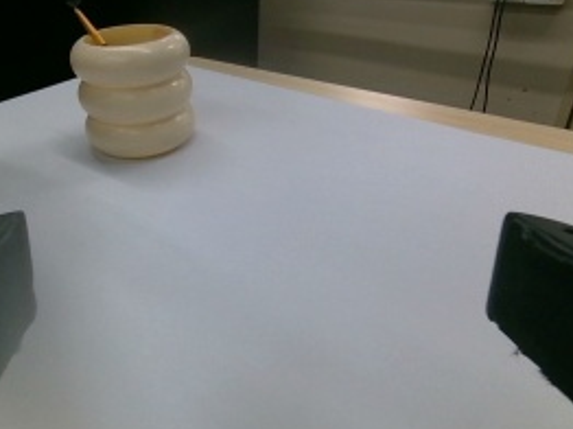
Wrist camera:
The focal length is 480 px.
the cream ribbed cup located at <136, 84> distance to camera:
38.3 centimeters.
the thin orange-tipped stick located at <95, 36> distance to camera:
41.8 centimeters.
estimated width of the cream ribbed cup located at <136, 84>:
9.5 centimeters.
